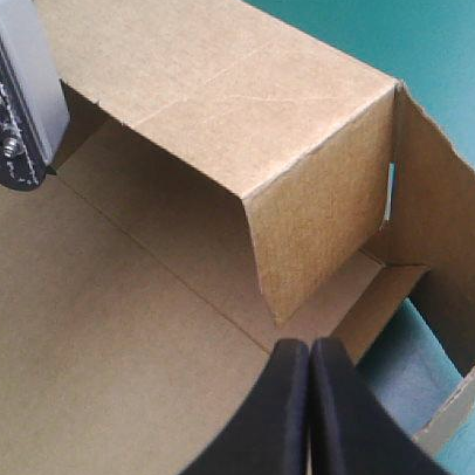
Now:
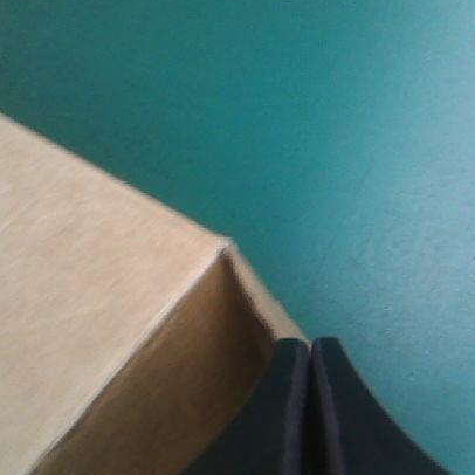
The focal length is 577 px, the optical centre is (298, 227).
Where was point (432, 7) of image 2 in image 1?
out of view
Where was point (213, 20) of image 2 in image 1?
[325, 9]
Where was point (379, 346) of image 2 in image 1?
hidden
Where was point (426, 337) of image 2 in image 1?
hidden
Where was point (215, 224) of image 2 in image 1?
hidden
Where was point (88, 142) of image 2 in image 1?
hidden
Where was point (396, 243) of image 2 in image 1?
hidden
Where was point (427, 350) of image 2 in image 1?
hidden
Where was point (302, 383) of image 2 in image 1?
on the gripper
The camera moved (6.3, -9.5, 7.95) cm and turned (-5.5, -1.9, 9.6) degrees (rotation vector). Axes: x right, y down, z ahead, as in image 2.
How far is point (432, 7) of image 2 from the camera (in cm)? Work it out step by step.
Same point in image 1: out of view, so can't triangulate
Depth by eye ≈ 36.8 cm
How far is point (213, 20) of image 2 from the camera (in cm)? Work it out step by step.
Same point in image 1: (325, 9)
Lens distortion: small
With the camera's turn undone = (325, 9) rotated by (5.5, 1.9, -9.6) degrees = (303, -60)
Shift in x = 303 − 213 = 90 px
Pixels from centre = 303 − 298 = 5 px
Depth = (focal length × move right − pixels from centre × move ahead) / shift = (577 × 6.3 − 5 × 7.95) / 90 = (3635.1 − 39.75) / 90 = 3595.35 / 90 = 39.9 cm
